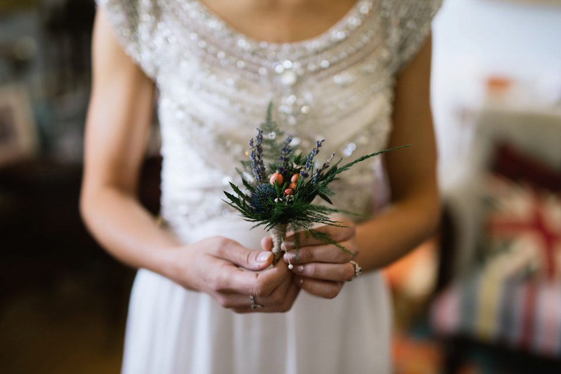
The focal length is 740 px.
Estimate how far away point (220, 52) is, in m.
0.77
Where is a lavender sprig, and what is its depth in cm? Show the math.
Position in the image: (258, 157)
Endpoints: (257, 129), (259, 182)
Span in the image = √((259 - 257)² + (182 - 129)²) = 53 px
True span ≈ 4.4 cm
Depth = focal length × true span / span in the image = 740 × 4.4 / 53 = 61.4 cm
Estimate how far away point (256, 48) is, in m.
0.76
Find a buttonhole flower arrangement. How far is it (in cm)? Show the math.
Position in the image: (287, 187)
Endpoints: (250, 140), (352, 254)
Span in the image = √((352 - 250)² + (254 - 140)²) = 153 px
True span ≈ 12.4 cm
Depth = focal length × true span / span in the image = 740 × 12.4 / 153 = 60.0 cm
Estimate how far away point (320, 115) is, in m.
0.78
